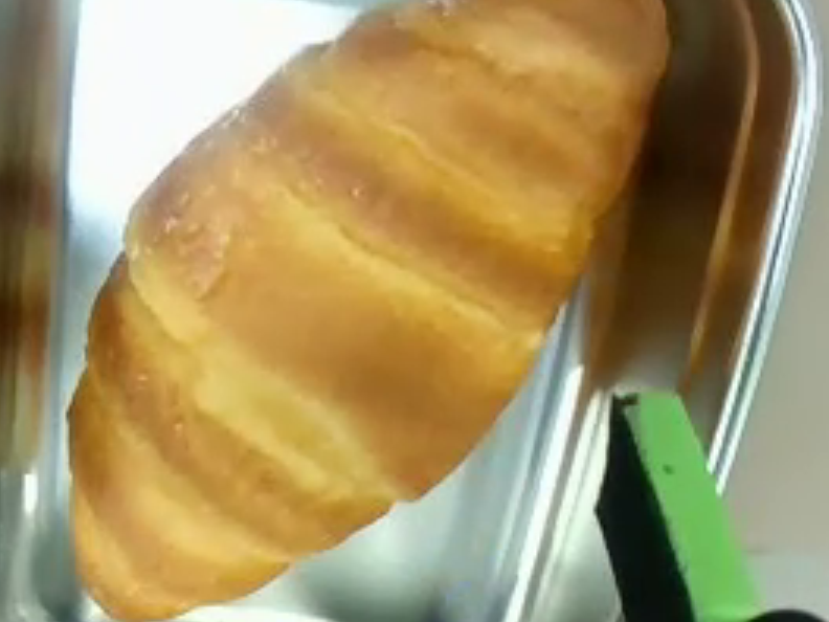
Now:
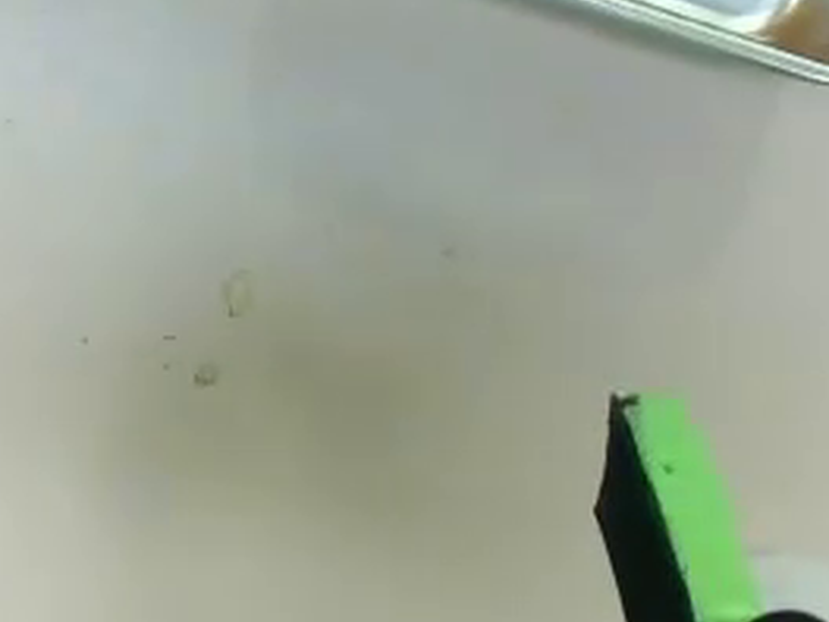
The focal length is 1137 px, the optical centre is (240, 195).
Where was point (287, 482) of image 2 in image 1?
out of view
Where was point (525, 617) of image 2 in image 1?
out of view
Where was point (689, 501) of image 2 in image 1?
on the gripper
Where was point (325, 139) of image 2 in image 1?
out of view
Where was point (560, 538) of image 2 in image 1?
out of view
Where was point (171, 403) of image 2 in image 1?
out of view
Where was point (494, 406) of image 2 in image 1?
out of view
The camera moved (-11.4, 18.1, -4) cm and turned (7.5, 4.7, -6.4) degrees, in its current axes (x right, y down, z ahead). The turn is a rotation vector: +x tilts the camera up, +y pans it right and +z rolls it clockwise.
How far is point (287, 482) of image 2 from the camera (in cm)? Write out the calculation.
Match in image 1: out of view, so can't triangulate
Estimated depth ≈ 27.0 cm
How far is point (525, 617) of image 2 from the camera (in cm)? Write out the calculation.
Match in image 1: out of view, so can't triangulate
Estimated depth ≈ 27.3 cm
